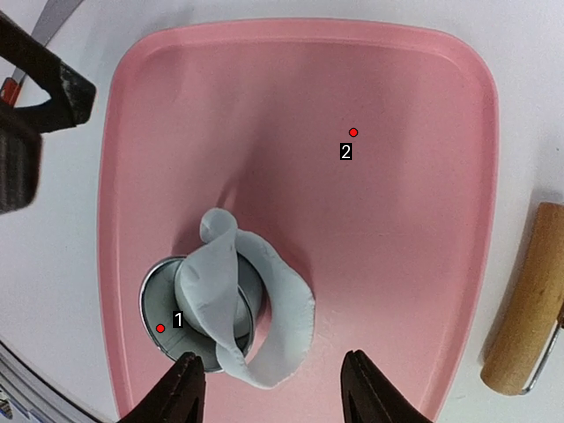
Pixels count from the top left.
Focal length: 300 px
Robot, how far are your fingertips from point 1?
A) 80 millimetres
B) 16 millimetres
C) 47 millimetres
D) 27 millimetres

A

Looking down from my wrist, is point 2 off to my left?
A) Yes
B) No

B

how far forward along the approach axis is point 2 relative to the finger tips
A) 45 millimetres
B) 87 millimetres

B

